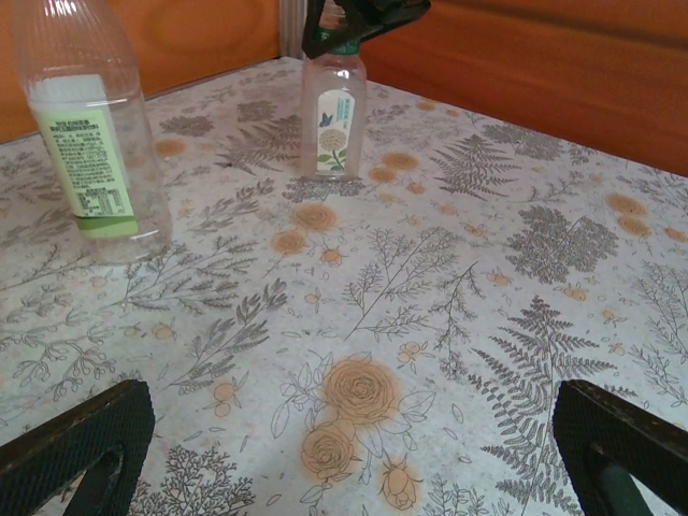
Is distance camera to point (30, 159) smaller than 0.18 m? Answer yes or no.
no
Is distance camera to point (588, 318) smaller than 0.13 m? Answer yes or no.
no
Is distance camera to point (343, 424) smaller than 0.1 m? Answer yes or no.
no
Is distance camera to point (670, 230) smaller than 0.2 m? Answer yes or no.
no
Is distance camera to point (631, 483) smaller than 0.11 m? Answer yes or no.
yes
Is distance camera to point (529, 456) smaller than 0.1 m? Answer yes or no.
no
